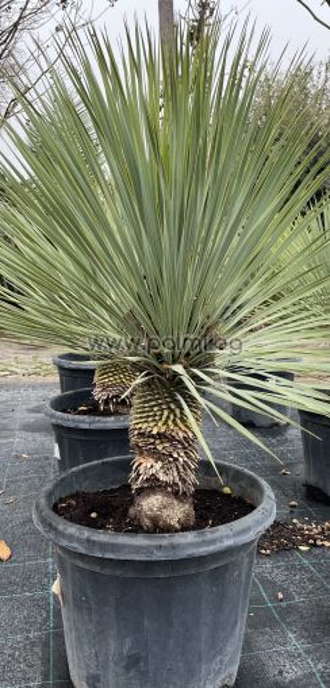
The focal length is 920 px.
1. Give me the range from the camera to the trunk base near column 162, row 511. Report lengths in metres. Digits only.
1.90
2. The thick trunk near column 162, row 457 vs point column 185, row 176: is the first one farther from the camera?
Yes.
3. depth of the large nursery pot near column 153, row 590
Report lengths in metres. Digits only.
1.82
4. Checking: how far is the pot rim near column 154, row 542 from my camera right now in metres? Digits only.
1.75
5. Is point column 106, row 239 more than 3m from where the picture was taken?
No.
